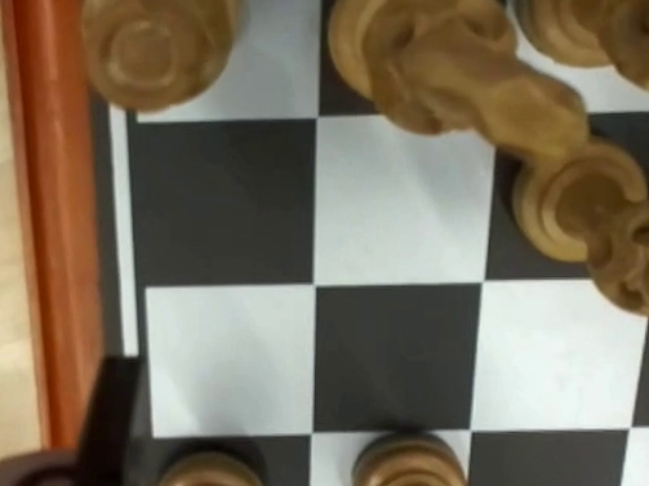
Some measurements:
Operator: At what distance from the camera does the spot at x=480, y=29 appear?
Robot: 157mm
Operator: So how far is the rook at x=161, y=18 from the spot at x=427, y=205?
Robot: 103mm
Operator: If you stretched a string from the spot at x=330, y=18 straight to the spot at x=128, y=423, how long would it be?
Robot: 105mm
Operator: Of the rook at x=161, y=18 and the spot at x=330, y=18, which has the smaller depth?
Robot: the rook at x=161, y=18
Operator: Between the spot at x=328, y=419 and the spot at x=306, y=128, how far is it?
Robot: 74mm
Operator: Check: the spot at x=427, y=205 nearer than 90mm to camera? (Y/N)
Robot: N
Operator: How do the spot at x=128, y=423 and the spot at x=306, y=128 compare, which is closer to the camera?
Robot: the spot at x=128, y=423
